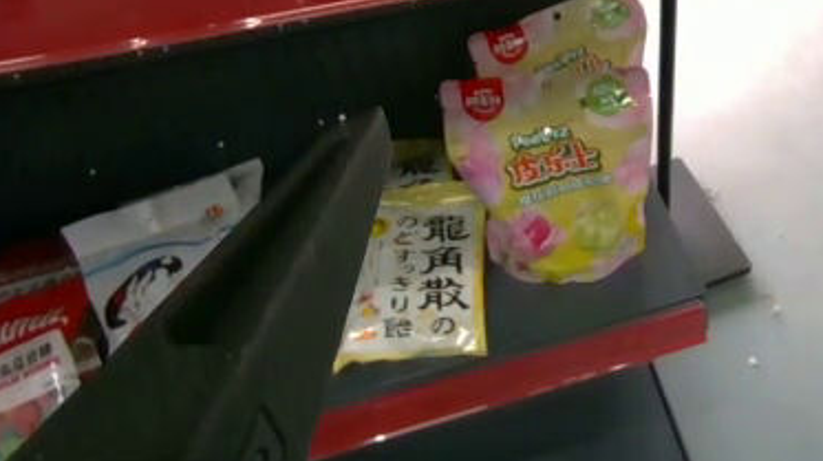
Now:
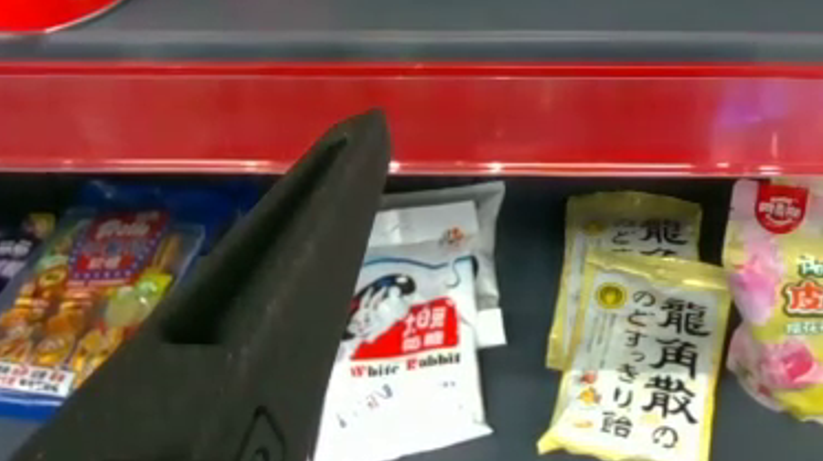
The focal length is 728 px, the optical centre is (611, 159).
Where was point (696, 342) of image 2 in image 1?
[459, 245]
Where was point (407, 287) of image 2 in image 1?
[173, 266]
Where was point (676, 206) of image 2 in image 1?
[427, 145]
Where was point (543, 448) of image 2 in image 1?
[337, 367]
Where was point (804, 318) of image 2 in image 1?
[530, 189]
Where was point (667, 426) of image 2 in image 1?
[443, 317]
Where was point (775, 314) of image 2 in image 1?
[506, 191]
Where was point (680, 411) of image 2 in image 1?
[453, 301]
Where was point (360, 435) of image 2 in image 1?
hidden
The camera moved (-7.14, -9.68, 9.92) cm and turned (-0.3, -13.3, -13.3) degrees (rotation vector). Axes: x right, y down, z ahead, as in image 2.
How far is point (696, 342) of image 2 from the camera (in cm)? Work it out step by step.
Match in image 1: (459, 245)
Lens distortion: small
With the camera's turn undone = (459, 245) rotated by (0.3, 13.3, 13.3) degrees = (614, 222)
Parallax in y = 222 - 342 = -120 px
Pixels from centre = 222 - 159 = 63 px
Depth = (focal length * move down - pixels from centre * move ahead) / parallax = (728 * (-9.68) - 63 * 9.92) / (-120) = (-7047.04 - 624.96) / (-120) = -7672 / (-120) = 63.9 cm
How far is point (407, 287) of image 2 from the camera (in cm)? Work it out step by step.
Match in image 1: (173, 266)
Lens distortion: small
With the camera's turn undone = (173, 266) rotated by (0.3, 13.3, 13.3) degrees = (367, 177)
Parallax in y = 177 - 287 = -110 px
Pixels from centre = 177 - 159 = 18 px
Depth = (focal length * move down - pixels from centre * move ahead) / parallax = (728 * (-9.68) - 18 * 9.92) / (-110) = (-7047.04 - 178.56) / (-110) = -7225.6 / (-110) = 65.7 cm
